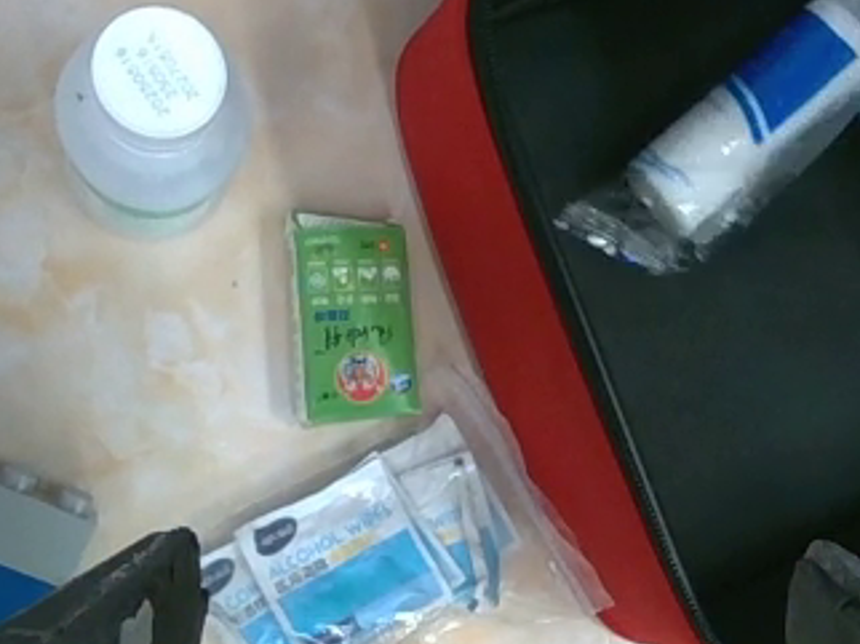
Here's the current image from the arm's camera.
Input: To end up at the white bottle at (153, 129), should the small green box at (351, 255) be nudged left or right?
Output: left
Input: Which is it in the photo: is the white bottle up or down from the small green box at (351, 255)?
Output: up
Input: Would you say the small green box at (351, 255) is narrower than 0.07 m? Answer yes or no.
Output: yes
